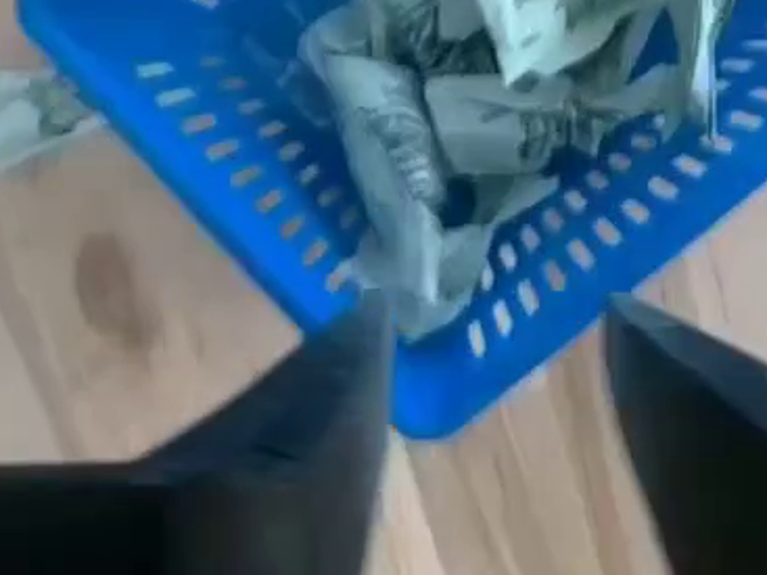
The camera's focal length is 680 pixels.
<question>My fingers vs the blue tray at pixel x=765, y=53: how far apart, left to right? Report lengths in cm.</question>
<answer>Right: 6 centimeters</answer>
<question>How far away along the pointing direction is the blue tray at pixel x=765, y=53 from the gripper fingertips? Report lengths in cm.</question>
<answer>5 centimeters</answer>
